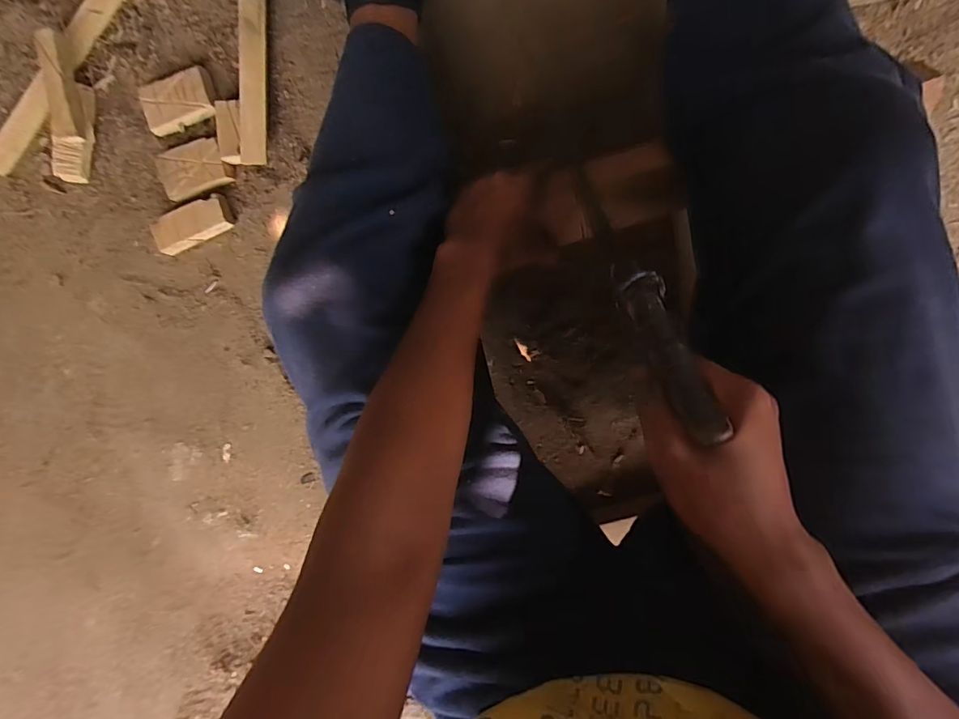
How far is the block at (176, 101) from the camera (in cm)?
61.5
